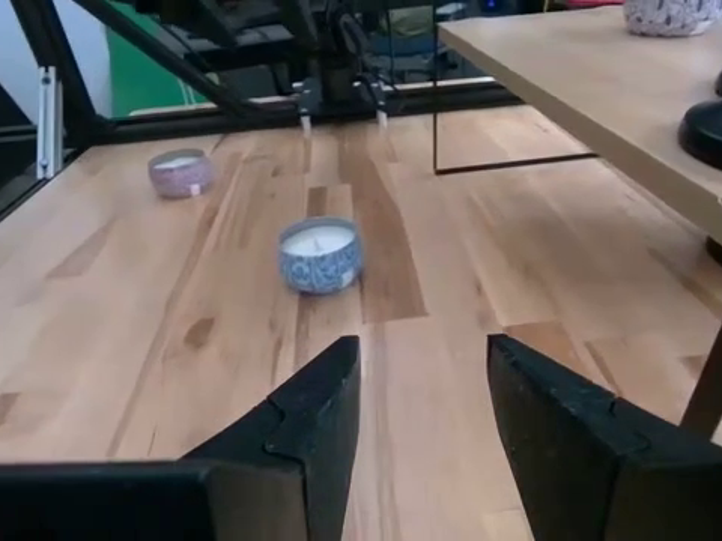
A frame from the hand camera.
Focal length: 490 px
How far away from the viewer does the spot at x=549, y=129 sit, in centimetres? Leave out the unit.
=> 60.5
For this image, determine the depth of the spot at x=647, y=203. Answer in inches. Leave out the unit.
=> 16.8
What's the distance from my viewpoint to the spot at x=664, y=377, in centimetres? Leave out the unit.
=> 26.3
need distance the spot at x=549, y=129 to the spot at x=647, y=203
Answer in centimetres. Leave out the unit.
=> 21.4
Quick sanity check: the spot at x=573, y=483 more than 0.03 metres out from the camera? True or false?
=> true
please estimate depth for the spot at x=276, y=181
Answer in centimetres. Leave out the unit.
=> 54.6
